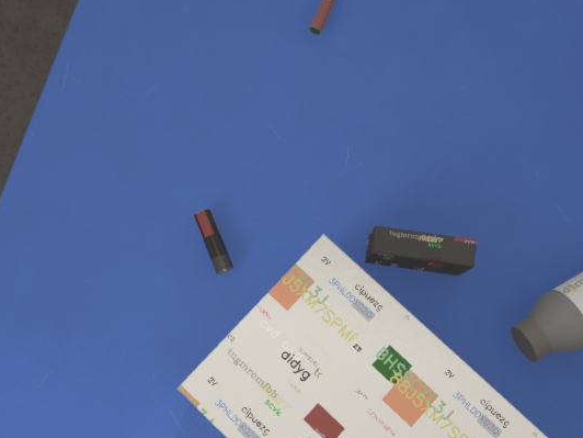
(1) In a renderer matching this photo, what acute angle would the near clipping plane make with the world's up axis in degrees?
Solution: 76
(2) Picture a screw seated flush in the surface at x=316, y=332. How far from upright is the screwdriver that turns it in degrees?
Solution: 0
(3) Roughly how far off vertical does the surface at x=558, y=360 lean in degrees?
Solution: 90
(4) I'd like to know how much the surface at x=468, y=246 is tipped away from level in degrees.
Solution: 0
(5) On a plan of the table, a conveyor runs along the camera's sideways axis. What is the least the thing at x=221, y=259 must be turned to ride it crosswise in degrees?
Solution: 25
